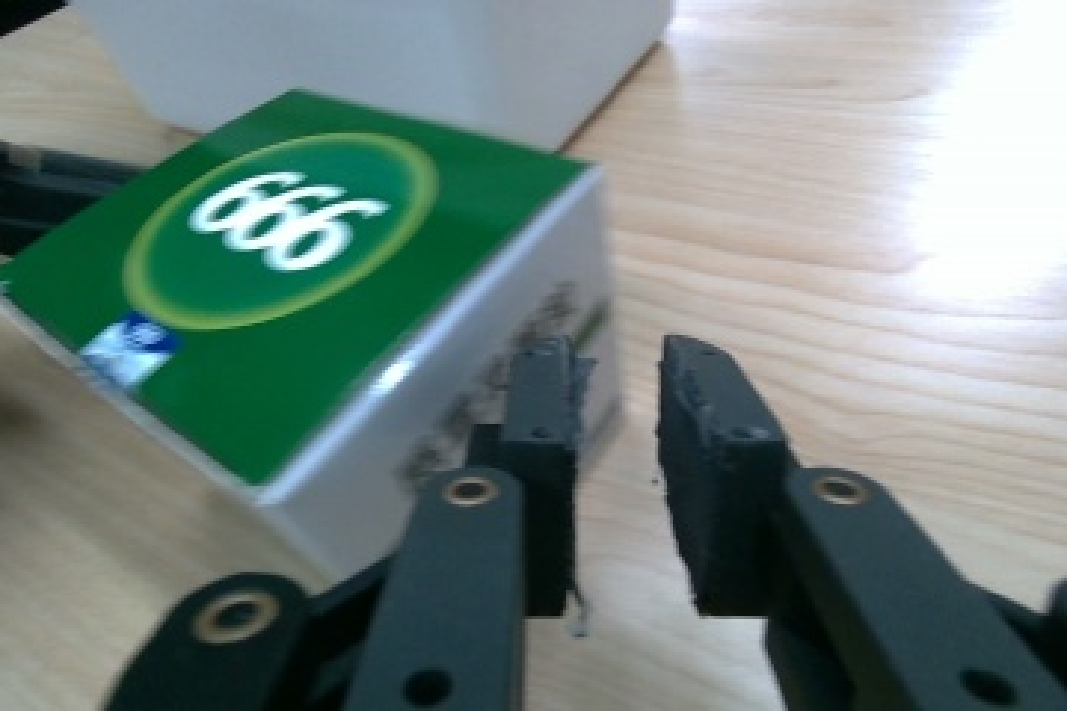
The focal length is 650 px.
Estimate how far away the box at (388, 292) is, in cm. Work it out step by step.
True size ≈ 7.9 cm
Opposite edges: (149, 428), (598, 174)
Size in pixels = √((598 - 149)² + (428 - 174)²) = 516 px
Depth = focal length · true size / size in pixels = 650 · 7.9 / 516 = 10.0 cm
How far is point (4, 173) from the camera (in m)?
0.163
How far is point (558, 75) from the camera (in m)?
0.224
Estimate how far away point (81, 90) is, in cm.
37.0
